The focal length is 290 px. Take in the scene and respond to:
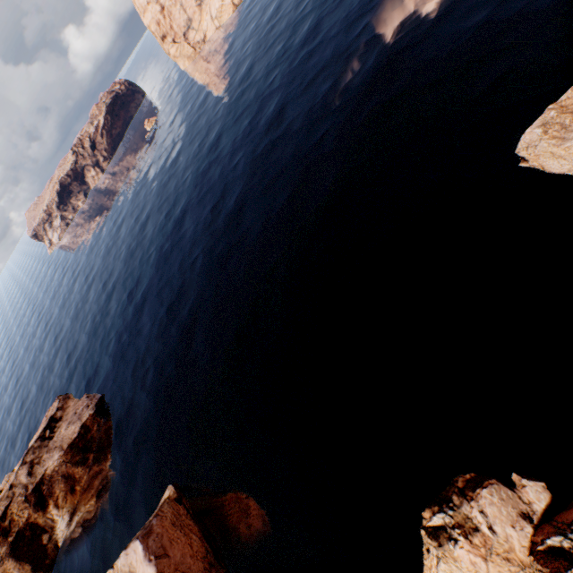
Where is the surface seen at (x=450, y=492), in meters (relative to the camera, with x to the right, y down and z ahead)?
(10.08, 12.66, 17.58)

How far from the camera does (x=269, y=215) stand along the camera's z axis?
41.5m

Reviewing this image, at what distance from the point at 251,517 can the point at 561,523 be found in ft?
73.5

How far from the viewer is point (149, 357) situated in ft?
157

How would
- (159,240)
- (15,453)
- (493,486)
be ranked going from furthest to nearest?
(15,453) > (159,240) > (493,486)

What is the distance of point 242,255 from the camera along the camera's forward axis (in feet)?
138

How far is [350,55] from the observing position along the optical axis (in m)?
43.8

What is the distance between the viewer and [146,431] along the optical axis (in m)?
40.6

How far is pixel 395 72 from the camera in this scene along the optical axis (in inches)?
1420

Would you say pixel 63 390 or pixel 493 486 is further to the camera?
pixel 63 390

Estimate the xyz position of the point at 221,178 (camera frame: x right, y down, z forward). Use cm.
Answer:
(-1270, -2111, 5606)

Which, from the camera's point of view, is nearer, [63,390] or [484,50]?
[484,50]

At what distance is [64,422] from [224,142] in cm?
6367

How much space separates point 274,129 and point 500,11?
31829mm

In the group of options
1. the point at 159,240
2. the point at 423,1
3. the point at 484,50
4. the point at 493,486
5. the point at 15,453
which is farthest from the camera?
the point at 15,453

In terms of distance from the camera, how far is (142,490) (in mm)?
36406

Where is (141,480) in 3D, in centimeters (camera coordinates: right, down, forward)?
(-1898, 2529, 3738)

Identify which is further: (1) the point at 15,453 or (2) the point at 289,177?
(1) the point at 15,453

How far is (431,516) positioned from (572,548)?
6.49 meters

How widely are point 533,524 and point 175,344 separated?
41981mm

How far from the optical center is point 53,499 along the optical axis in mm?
44000

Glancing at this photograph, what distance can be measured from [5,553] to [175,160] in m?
82.2

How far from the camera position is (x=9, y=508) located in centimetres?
4225
